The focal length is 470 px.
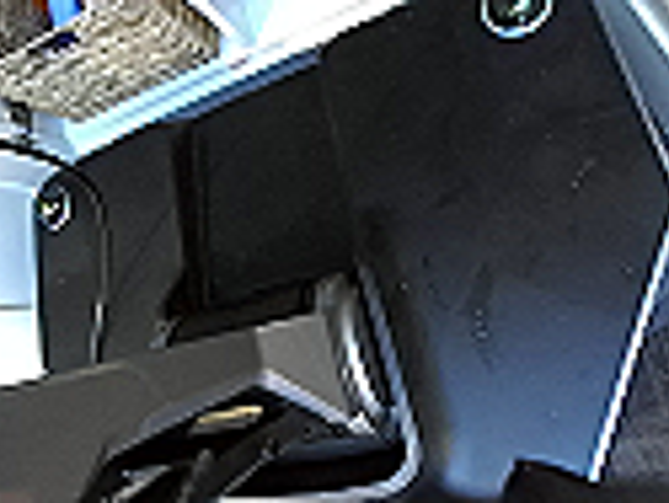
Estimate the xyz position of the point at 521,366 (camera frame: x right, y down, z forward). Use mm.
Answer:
(140, 87, 369)

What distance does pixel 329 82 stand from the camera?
0.465m

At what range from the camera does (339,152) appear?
1.467 feet

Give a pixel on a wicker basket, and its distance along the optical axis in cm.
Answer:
(82,50), 59.6 cm

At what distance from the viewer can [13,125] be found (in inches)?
26.45

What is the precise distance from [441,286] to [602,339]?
0.381ft

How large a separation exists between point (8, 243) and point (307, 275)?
47.3 cm

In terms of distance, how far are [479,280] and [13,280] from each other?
615 mm

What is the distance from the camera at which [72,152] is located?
30.57 inches

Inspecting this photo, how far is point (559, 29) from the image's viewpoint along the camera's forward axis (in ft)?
1.318

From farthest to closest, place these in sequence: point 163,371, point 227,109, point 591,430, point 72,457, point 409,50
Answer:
1. point 227,109
2. point 409,50
3. point 591,430
4. point 163,371
5. point 72,457

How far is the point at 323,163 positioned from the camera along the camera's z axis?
1.589 feet

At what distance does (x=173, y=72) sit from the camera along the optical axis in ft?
2.307

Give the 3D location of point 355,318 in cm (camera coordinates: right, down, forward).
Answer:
(1.5, 4.9, 34.8)

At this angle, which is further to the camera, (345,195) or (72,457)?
(345,195)

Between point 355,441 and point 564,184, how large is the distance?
0.272 meters

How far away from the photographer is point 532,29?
0.407m

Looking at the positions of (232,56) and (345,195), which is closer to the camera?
(345,195)
